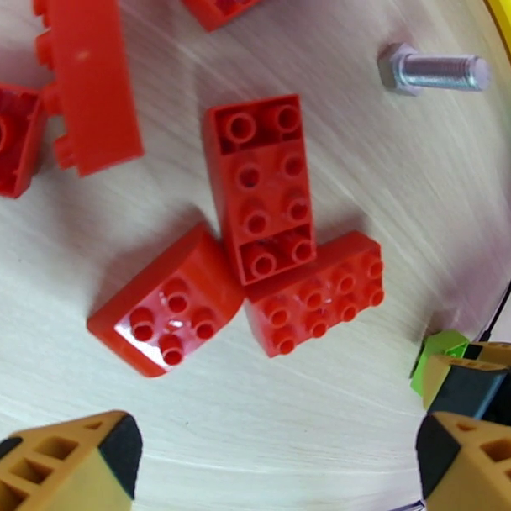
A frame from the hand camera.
how far forward must the claw go to be level with the red lego seen at (80, 46)
Answer in a sentence. For the fingertips to be even with the red lego seen at (80, 46), the arm must advance 2.5 cm.
how far forward must the claw go to be level with the bolt seen at (407, 71)
Answer in a sentence. For the fingertips to be even with the bolt seen at (407, 71), the arm must advance 9.4 cm.
Shift needed to aim at the bolt seen at (407, 71), excluding any forward motion? Answer in a sentence. Lining up the fingers on the bolt seen at (407, 71) means moving them 5.5 cm to the right and 9.9 cm up.
My fingers vs the red lego seen at (80, 46): how far apart, left to right? Answer in a sentence. The left/right gap between the gripper fingers and the red lego seen at (80, 46) measures 5.2 cm to the left.
